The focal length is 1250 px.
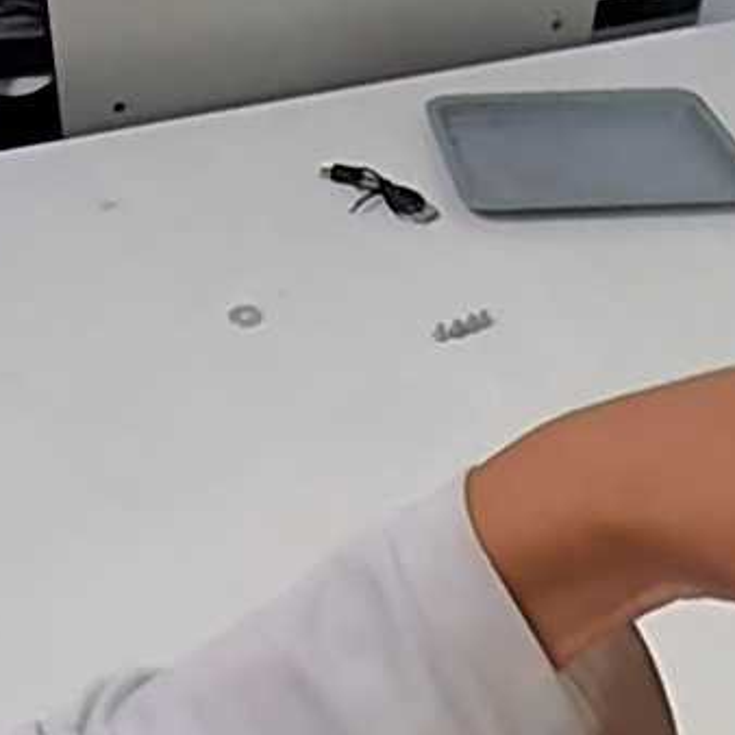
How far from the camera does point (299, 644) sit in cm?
25.7

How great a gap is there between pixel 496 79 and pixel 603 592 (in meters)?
0.576

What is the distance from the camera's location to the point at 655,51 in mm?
832

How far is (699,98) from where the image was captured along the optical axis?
75.9 cm

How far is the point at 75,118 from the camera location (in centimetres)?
76.2

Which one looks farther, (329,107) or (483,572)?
(329,107)

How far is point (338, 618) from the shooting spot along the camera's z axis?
0.256 metres

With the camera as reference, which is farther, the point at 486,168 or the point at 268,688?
the point at 486,168

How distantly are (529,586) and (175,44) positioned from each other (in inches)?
23.63

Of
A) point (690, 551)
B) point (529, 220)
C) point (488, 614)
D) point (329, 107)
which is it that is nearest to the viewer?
point (690, 551)

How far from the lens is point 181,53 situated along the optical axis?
77.9 cm

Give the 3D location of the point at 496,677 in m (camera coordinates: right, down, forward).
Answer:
(0.025, 0.059, 0.247)

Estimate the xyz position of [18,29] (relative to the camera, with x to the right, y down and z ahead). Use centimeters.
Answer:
(-21.8, -21.1, 76.1)

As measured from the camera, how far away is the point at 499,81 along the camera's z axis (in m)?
0.776

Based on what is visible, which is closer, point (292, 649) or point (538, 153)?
point (292, 649)

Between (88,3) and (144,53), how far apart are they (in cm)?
5.5

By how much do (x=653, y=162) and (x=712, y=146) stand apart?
0.038 meters

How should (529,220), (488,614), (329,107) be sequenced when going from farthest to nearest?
(329,107) → (529,220) → (488,614)

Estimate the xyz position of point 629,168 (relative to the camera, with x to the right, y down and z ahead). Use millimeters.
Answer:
(149, -114, 721)

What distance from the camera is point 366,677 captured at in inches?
9.93

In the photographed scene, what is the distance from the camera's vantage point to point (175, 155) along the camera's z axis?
702 mm

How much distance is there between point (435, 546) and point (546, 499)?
0.99 inches

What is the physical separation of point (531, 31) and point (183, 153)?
309mm
